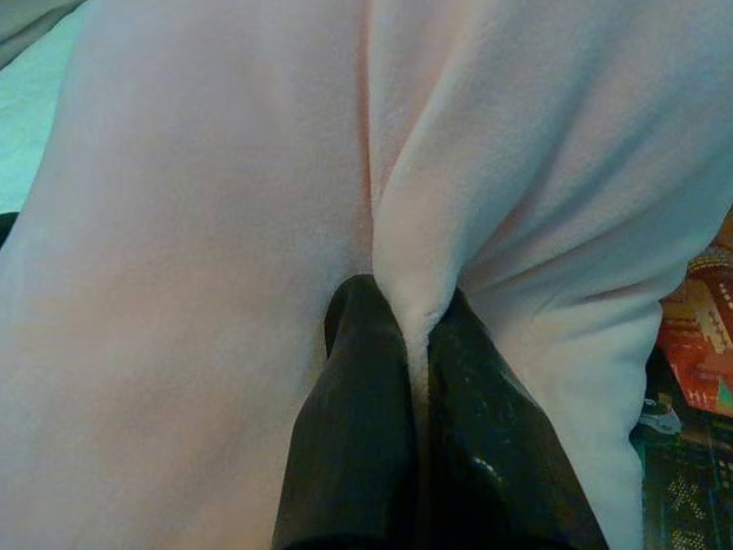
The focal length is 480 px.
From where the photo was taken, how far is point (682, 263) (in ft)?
0.376

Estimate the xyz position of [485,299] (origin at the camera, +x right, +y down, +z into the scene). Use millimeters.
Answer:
(27, 6, 108)

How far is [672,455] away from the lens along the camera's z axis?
13.3 cm

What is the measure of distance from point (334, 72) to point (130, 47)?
1.71 inches

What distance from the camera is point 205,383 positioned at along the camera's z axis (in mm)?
86

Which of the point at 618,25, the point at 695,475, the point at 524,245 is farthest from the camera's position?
the point at 695,475

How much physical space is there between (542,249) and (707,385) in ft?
0.291

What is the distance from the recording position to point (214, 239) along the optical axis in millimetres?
89

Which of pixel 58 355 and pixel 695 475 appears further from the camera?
pixel 695 475

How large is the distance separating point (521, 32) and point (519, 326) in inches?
2.65

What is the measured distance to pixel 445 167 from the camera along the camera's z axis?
0.078 m

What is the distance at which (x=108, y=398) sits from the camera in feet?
0.276

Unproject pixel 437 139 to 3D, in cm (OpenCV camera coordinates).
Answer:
(1.2, -2.2, 7.8)

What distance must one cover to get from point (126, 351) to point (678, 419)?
0.147m

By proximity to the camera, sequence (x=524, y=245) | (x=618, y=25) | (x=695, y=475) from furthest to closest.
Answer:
(x=695, y=475) > (x=524, y=245) > (x=618, y=25)

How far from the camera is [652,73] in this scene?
8.0 centimetres

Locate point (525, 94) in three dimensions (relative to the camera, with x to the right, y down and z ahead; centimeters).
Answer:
(2.6, -2.9, 7.7)

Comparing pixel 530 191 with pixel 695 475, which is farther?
pixel 695 475

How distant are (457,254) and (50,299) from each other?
3.09 inches

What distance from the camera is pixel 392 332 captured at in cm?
7.3

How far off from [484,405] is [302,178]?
0.052 metres

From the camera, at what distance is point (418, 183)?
79mm
